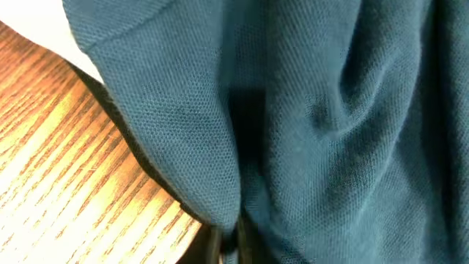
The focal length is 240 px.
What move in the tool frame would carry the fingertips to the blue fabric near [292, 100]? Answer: 20 mm right, then 47 mm up, then 5 mm forward.
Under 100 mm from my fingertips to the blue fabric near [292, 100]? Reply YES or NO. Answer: YES.
